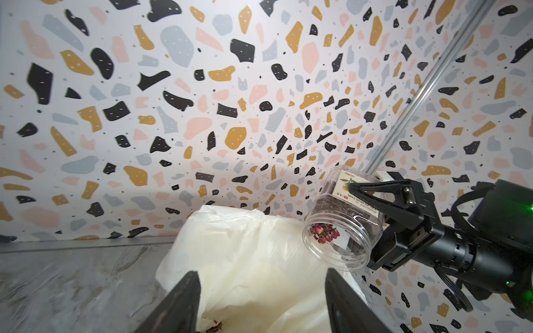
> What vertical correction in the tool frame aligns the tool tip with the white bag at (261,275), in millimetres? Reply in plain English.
For the arm to point straight at the white bag at (261,275), its up/down shift in the tool frame is 239 millimetres down.
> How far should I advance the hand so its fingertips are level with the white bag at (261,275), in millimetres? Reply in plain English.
The along-axis distance from the fingertips to the white bag at (261,275) works out to 176 millimetres.
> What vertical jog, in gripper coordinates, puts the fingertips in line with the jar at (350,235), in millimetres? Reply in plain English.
For the arm to point straight at the jar at (350,235), its up/down shift in the gripper's frame is 74 millimetres down.
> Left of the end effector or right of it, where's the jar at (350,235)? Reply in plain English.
With the gripper as reference, the jar at (350,235) sits to the right.
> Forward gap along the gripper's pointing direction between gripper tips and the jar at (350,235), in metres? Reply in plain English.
The approach-axis offset between the TCP and the jar at (350,235) is 0.105 metres.
